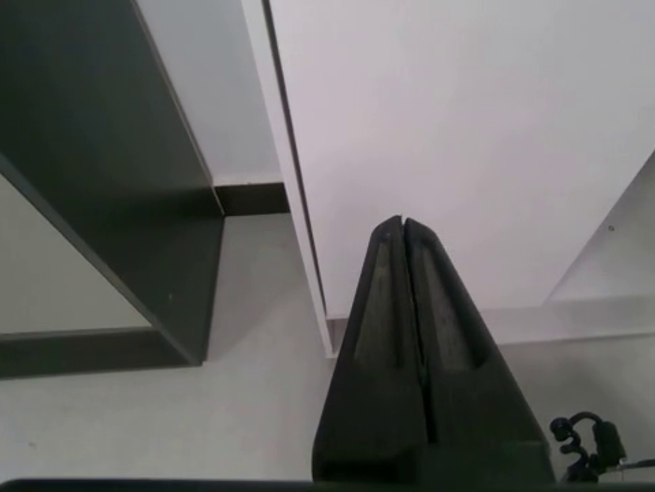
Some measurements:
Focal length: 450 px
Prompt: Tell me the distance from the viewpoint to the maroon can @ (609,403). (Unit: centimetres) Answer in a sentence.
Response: I don't see the maroon can anywhere in the frame.

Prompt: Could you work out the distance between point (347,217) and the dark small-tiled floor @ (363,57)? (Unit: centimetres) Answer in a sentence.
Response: I can't answer that: there isn't a dark small-tiled floor in the photo.

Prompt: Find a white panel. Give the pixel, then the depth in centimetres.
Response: (505,137), 23.5 cm

